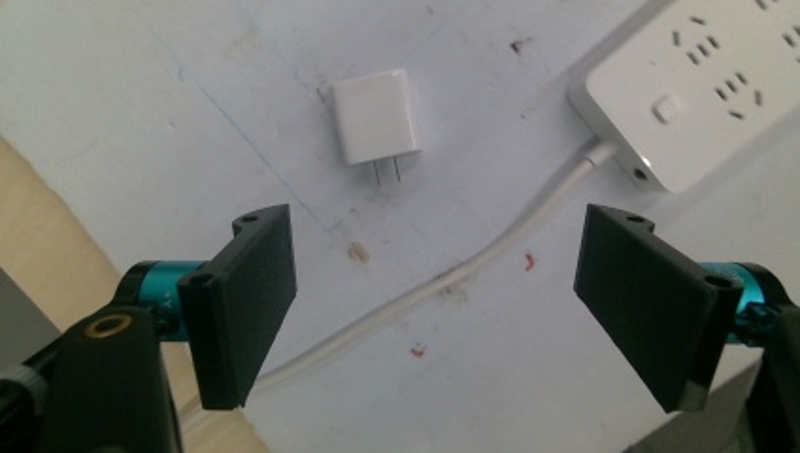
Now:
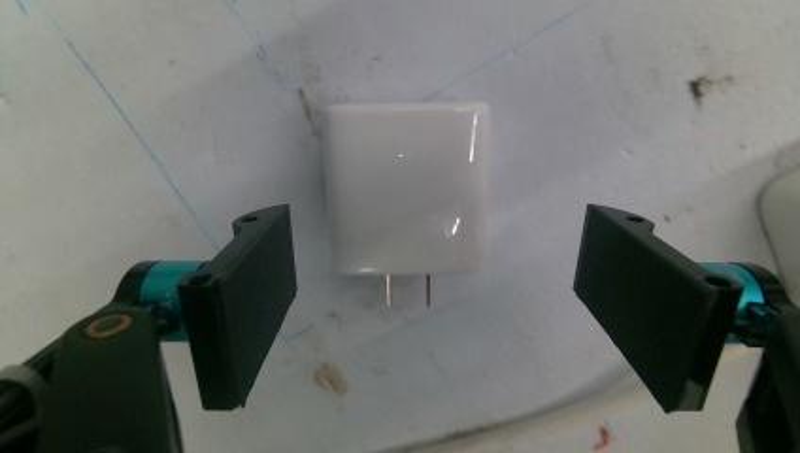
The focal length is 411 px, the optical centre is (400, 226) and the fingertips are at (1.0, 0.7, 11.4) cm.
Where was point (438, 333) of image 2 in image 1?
[414, 209]
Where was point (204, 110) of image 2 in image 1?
[271, 109]
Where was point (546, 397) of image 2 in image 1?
[487, 239]
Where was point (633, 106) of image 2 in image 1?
[486, 62]
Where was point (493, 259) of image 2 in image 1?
[435, 158]
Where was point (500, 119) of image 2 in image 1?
[420, 82]
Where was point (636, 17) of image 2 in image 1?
[474, 20]
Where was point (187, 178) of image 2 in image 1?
[265, 146]
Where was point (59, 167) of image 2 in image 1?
[199, 154]
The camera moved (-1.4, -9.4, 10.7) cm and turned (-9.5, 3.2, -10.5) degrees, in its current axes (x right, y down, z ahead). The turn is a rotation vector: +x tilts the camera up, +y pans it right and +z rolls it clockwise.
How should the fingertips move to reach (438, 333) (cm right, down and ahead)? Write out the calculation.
Same point in image 1: (414, 209)
Lens distortion: small
Without the rotation = (414, 209) rotated by (9.5, -3.2, 10.5) degrees = (400, 141)
Parallax in y = 141 − 333 = -192 px
Pixels from centre = 141 − 226 = -85 px
Depth = (focal length × move down − pixels from centre × move ahead) / parallax = (411 × (-9.4) − (-85) × 10.7) / (-192) = (-3863.4 − (-909.5)) / (-192) = -2953.9 / (-192) = 15.4 cm
Right of the camera = (x − centre x) × depth / focal length = (438 − 400) × 15.4 / 411 = 1.4 cm
Down from the camera = (y − centre y) × depth / focal length = (333 − 226) × 15.4 / 411 = 4.0 cm
Offset = (right, down, depth) − fingertips = (1.4, 4.0, 15.4) − (1.0, 0.7, 11.4) = (0.4, 3.3, 4.0) cm
If I closed now, would that point be between the fingertips? no
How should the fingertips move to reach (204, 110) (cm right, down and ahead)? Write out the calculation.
Same point in image 1: (271, 109)
Lens distortion: small
Without the rotation = (271, 109) rotated by (9.5, -3.2, 10.5) degrees = (268, 2)
Parallax in y = 2 − 110 = -108 px
Pixels from centre = 2 − 226 = -224 px
Depth = (focal length × move down − pixels from centre × move ahead) / parallax = (411 × (-9.4) − (-224) × 10.7) / (-108) = (-3863.4 − (-2396.8)) / (-108) = -1466.6 / (-108) = 13.6 cm
Right of the camera = (x − centre x) × depth / focal length = (204 − 400) × 13.6 / 411 = -6.5 cm
Down from the camera = (y − centre y) × depth / focal length = (110 − 226) × 13.6 / 411 = -3.8 cm
Offset = (right, down, depth) − fingertips = (-6.5, -3.8, 13.6) − (1.0, 0.7, 11.4) = (-7.5, -4.5, 2.2) cm
If I closed now, would that point be between the fingertips? no
